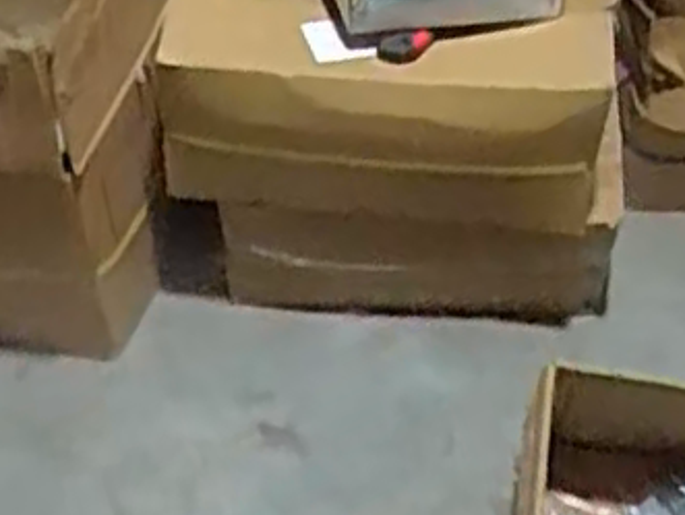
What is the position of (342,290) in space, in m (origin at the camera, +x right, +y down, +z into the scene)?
(0.001, 0.037, 1.441)

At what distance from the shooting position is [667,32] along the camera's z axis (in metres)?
1.38

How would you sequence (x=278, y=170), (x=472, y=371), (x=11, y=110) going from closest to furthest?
(x=11, y=110), (x=278, y=170), (x=472, y=371)

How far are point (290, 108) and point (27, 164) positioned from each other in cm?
24.4

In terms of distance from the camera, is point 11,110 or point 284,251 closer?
point 11,110

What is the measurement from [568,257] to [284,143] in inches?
13.64

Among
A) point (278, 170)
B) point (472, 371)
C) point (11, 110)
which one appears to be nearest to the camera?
point (11, 110)

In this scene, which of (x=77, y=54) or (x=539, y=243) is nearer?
(x=77, y=54)

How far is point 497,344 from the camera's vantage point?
1434 mm

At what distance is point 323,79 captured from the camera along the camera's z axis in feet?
3.96

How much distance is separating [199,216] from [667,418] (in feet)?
1.72

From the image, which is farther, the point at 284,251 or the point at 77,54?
the point at 284,251

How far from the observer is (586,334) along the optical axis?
146.4cm

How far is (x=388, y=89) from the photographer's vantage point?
121.2 centimetres

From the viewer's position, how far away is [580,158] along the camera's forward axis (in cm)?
126.4

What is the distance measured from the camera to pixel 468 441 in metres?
1.37

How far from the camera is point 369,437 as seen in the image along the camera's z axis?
1.39 metres

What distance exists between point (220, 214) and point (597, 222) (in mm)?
401

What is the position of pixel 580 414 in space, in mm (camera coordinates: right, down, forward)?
(230, 152, 1222)

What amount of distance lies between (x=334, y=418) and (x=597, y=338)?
12.64 inches

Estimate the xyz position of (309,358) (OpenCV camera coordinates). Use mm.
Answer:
(-37, 114, 1450)

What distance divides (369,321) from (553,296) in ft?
0.70

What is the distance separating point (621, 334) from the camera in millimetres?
1479
